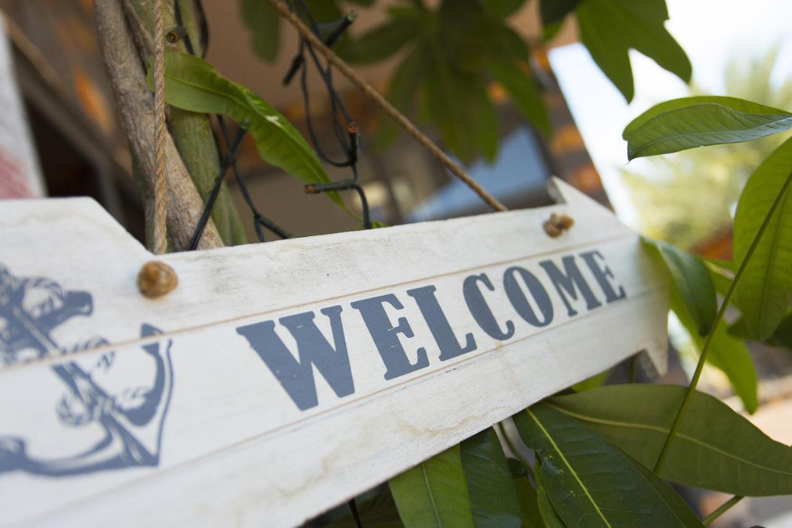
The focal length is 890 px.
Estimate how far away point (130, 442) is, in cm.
32.2
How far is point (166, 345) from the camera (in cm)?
34.1
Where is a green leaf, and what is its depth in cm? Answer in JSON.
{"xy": [242, 106], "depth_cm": 44.6}
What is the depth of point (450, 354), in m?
0.419
